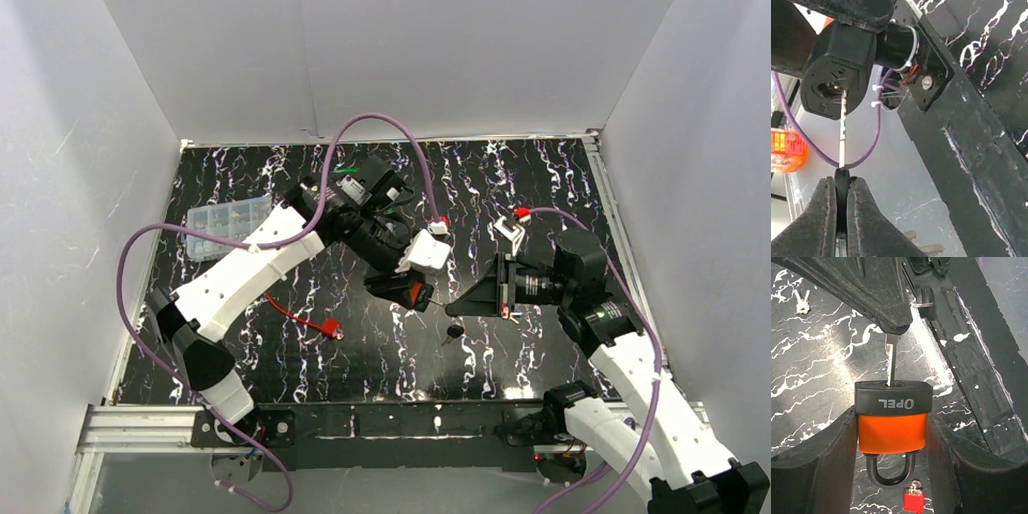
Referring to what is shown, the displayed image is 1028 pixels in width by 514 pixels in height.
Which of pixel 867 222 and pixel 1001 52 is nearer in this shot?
pixel 867 222

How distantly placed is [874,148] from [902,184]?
0.272 feet

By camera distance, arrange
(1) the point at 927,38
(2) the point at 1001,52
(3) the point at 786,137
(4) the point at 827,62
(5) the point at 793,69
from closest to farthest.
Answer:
(4) the point at 827,62 → (5) the point at 793,69 → (2) the point at 1001,52 → (1) the point at 927,38 → (3) the point at 786,137

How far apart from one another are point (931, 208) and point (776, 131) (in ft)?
1.540

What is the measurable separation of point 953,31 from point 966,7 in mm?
33

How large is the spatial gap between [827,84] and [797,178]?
83.2 centimetres

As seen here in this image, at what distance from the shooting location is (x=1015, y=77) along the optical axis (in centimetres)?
43.7

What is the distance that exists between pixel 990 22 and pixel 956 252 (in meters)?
0.258

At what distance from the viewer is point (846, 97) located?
159 mm

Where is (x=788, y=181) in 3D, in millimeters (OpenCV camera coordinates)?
(-273, 130, 996)

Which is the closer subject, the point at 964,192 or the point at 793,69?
the point at 793,69

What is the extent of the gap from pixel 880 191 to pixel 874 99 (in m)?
0.152

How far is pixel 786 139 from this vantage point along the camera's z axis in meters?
0.869

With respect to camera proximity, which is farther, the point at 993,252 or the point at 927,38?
the point at 927,38

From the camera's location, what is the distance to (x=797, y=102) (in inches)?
40.71

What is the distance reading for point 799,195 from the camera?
0.923 metres

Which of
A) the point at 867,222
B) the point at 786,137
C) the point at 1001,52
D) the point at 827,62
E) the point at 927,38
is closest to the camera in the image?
the point at 867,222

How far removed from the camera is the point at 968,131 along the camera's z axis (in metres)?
0.485

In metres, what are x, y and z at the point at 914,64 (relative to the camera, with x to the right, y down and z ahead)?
(0.019, -0.089, 0.586)

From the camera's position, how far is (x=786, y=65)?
0.172 meters

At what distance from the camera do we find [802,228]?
3.62 inches

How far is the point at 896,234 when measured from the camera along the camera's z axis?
9.2cm

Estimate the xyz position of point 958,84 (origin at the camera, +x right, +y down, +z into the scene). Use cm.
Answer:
(6.9, -5.2, 51.2)
